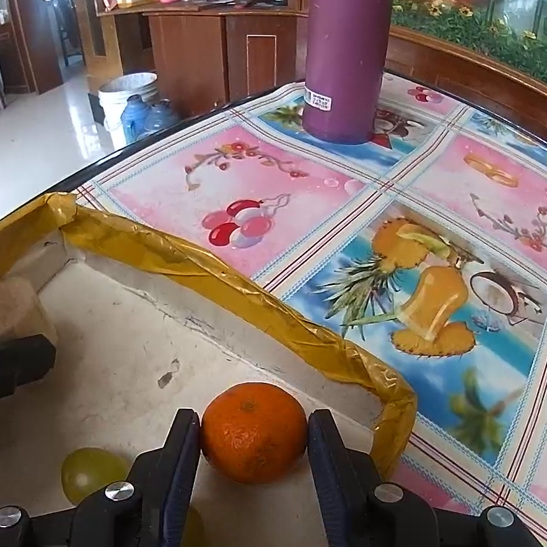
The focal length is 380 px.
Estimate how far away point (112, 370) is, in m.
0.155
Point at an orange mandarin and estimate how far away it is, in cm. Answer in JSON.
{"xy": [254, 432], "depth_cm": 10.7}
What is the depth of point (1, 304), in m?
0.129
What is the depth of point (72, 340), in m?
0.163
